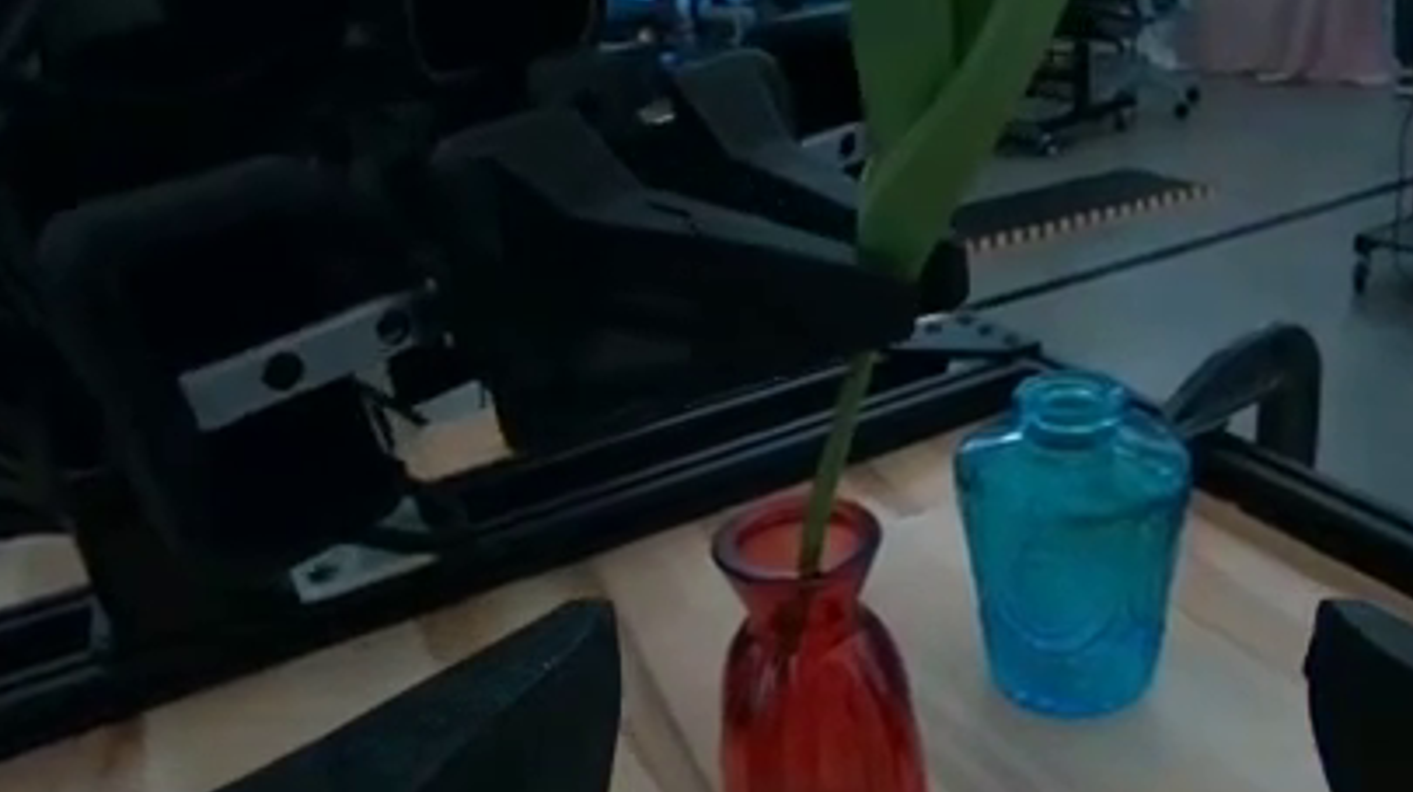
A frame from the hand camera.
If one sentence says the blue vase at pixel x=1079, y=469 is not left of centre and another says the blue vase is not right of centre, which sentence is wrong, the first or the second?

the second

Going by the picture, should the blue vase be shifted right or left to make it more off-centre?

right

